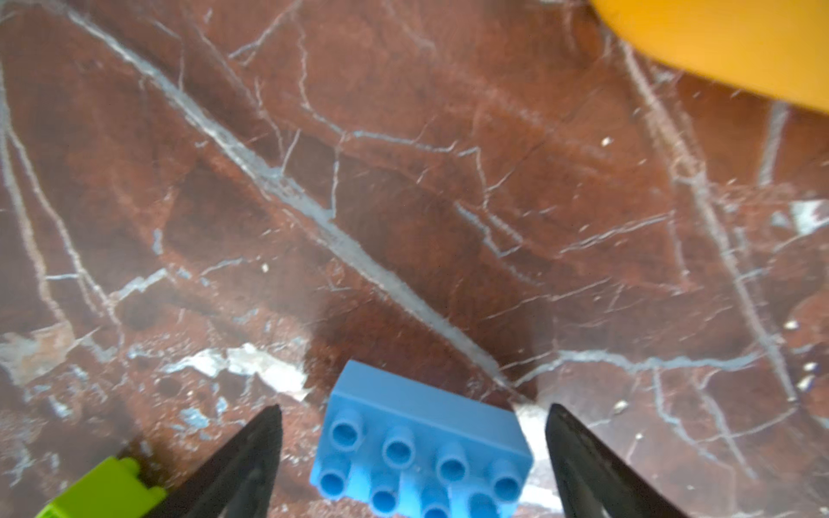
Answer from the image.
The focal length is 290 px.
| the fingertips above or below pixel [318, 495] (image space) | Above |
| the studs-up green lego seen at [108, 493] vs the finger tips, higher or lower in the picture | Lower |
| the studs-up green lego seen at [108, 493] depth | 104 mm |
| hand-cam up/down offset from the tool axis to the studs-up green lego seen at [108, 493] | Down: 30 mm |
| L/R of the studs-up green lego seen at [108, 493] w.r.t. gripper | Left |
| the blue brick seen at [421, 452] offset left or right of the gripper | Right: 3 mm |
